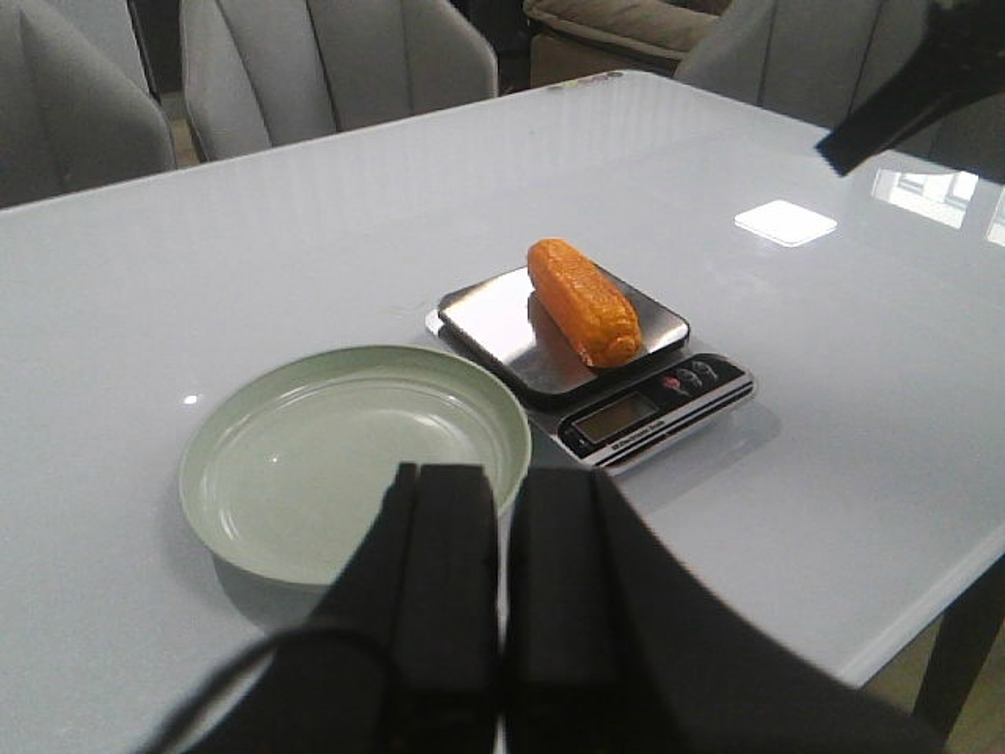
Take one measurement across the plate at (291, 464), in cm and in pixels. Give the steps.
Physical size ≈ 19.3 cm
Edge pixels: (192, 524), (505, 389)
Apparent size = sqrt((505 - 192)^2 + (524 - 389)^2) = 341 px
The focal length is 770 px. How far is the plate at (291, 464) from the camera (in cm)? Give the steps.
Depth = focal length * physical size / apparent size = 770 * 19.3 / 341 = 43.6 cm
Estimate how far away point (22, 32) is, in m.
0.961
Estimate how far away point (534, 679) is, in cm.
7.5
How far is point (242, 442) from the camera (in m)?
0.470
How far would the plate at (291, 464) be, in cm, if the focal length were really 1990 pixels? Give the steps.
Depth = focal length * physical size / apparent size = 1990 * 19.3 / 341 = 112.6 cm
